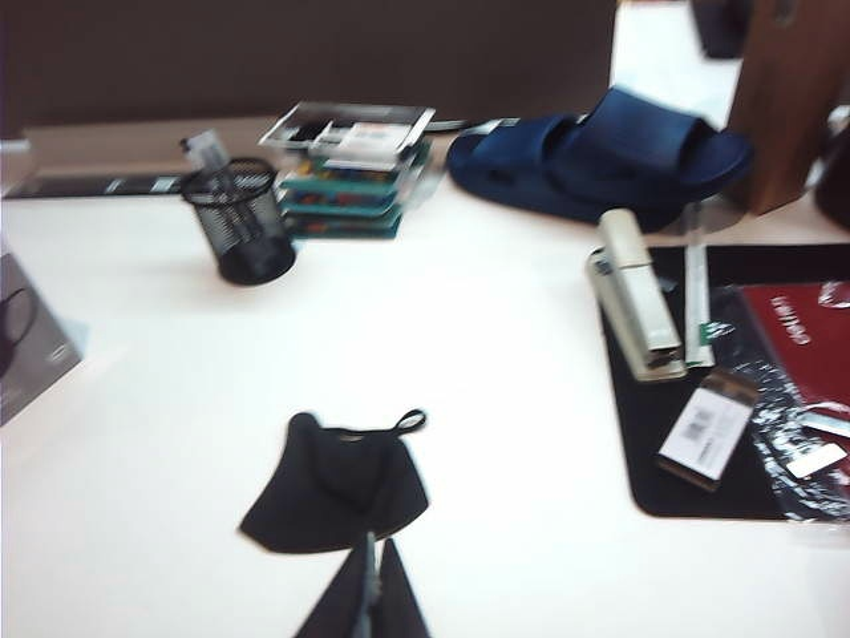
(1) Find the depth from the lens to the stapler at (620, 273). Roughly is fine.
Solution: 49 cm.
